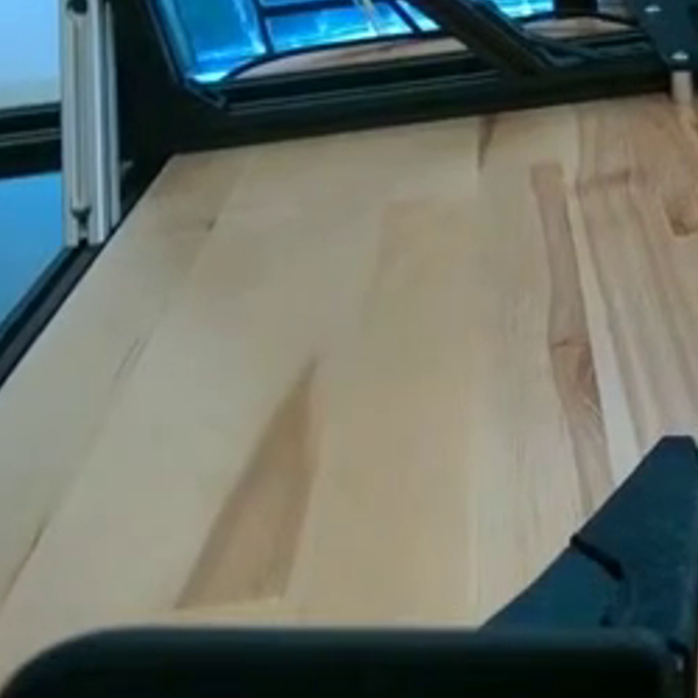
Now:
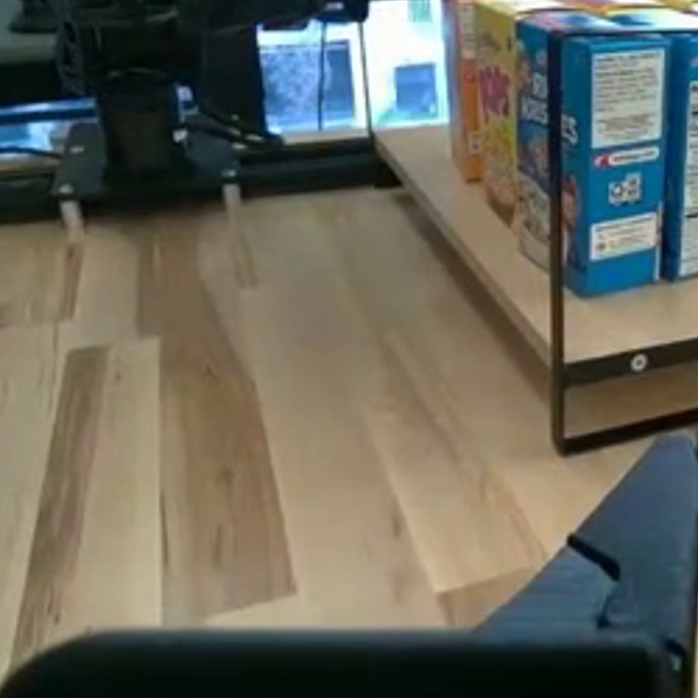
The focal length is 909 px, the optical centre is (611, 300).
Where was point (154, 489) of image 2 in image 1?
out of view
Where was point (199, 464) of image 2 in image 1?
out of view
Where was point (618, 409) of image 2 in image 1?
out of view
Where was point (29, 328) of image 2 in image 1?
out of view
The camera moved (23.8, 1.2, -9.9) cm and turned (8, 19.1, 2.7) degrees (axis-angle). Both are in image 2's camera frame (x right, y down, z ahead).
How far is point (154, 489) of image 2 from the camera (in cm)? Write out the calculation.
Same point in image 1: out of view, so can't triangulate
Depth ≈ 37.1 cm
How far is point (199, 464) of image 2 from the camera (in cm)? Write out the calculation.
Same point in image 1: out of view, so can't triangulate
Depth ≈ 38.6 cm
